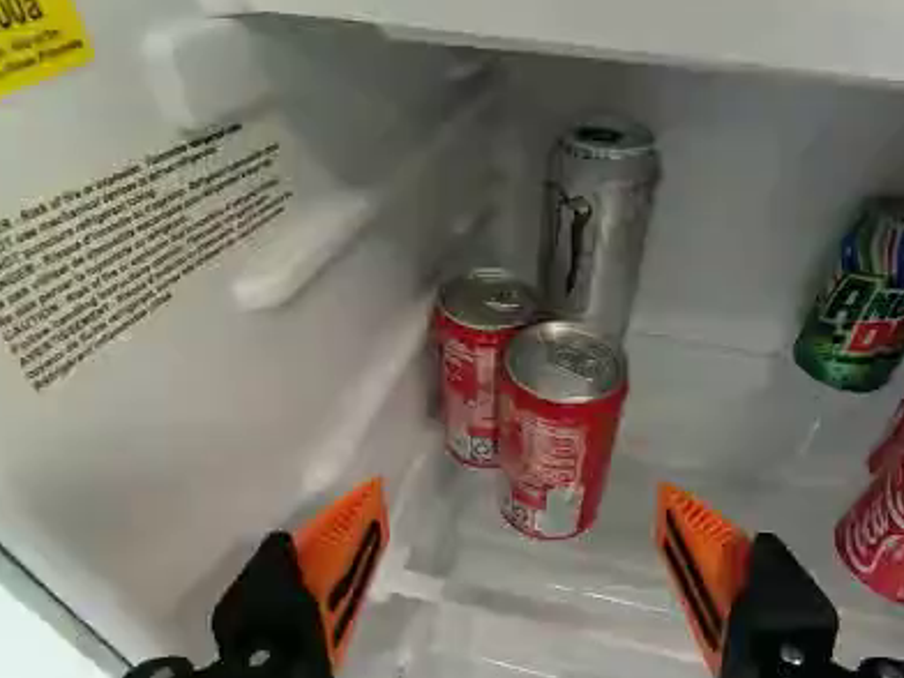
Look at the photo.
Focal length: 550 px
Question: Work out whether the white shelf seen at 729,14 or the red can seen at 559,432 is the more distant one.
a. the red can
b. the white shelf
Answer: a.

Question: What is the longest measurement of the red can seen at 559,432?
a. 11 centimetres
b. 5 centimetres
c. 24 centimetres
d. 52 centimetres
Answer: a.

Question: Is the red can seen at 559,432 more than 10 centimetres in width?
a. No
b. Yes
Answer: a.

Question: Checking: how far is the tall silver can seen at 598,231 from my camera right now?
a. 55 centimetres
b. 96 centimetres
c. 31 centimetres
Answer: c.

